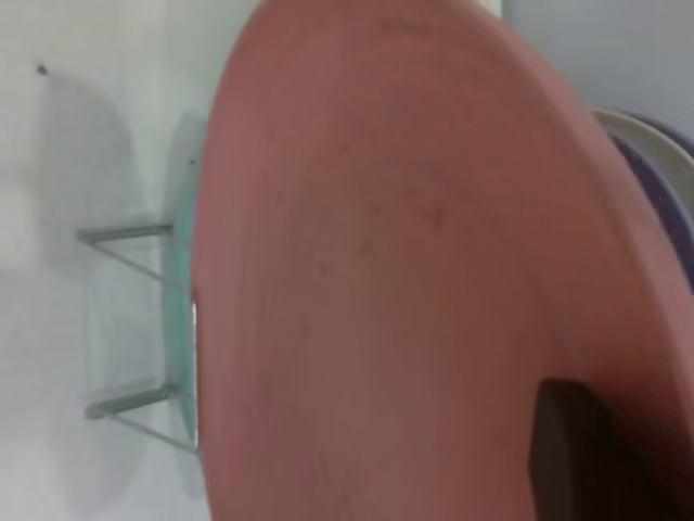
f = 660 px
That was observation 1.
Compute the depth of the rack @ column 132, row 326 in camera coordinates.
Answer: 334 mm
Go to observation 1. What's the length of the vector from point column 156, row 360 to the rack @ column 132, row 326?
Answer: 23 mm
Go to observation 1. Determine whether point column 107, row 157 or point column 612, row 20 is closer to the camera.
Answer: Point column 107, row 157
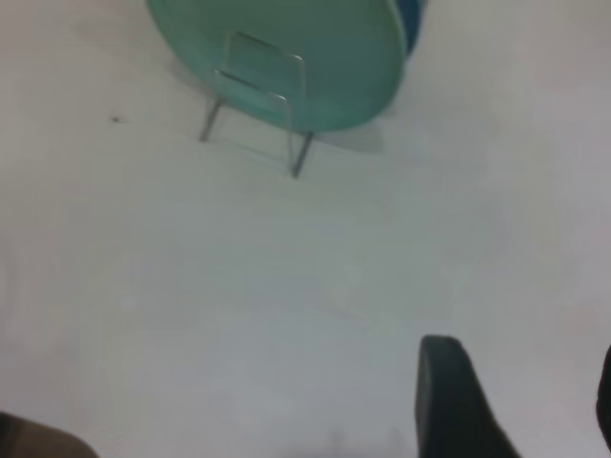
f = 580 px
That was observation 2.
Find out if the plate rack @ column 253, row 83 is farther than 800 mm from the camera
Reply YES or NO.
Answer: NO
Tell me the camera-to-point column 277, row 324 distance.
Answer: 445 mm
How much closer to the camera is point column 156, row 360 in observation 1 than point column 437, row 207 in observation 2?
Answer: 148 mm
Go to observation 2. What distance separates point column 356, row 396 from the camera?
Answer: 431 mm
